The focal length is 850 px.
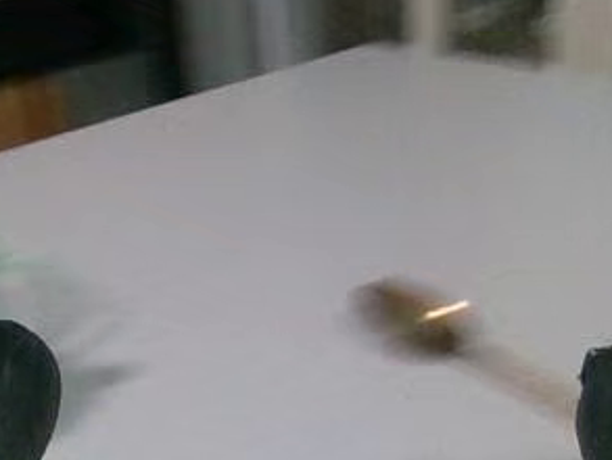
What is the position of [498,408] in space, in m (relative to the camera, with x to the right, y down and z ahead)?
(0.083, 0.079, 0.374)

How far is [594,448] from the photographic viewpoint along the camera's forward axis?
0.327 feet

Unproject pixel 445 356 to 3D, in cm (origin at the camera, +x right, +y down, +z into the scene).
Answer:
(6.6, 6.1, 41.1)

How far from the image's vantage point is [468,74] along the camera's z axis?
2.961 feet

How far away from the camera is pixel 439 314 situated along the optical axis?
0.443m

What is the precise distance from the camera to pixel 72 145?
0.805 meters

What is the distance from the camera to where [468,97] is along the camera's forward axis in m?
0.854

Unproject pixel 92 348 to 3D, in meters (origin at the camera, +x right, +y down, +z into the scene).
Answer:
(-0.111, 0.061, 0.433)

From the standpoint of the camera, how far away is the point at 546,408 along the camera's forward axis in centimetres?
37.2

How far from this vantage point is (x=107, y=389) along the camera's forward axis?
39.8 centimetres

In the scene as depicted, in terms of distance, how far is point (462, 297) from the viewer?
18.11 inches

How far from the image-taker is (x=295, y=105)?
85.4 centimetres
